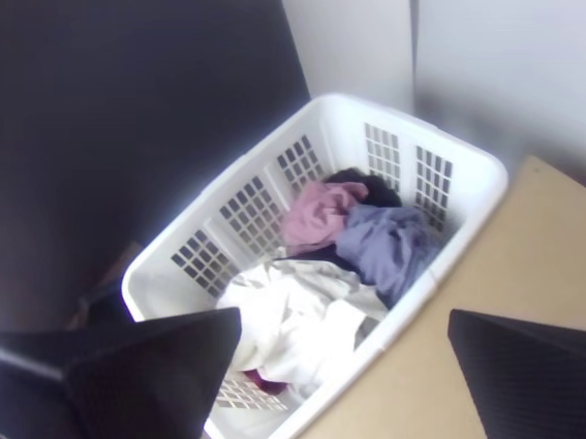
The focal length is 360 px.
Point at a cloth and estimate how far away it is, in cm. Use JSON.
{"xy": [387, 241], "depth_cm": 52.7}
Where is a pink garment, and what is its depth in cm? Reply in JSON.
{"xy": [314, 220], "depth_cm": 65.3}
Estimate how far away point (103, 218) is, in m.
0.900
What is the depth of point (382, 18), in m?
0.812
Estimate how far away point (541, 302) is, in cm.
39.7
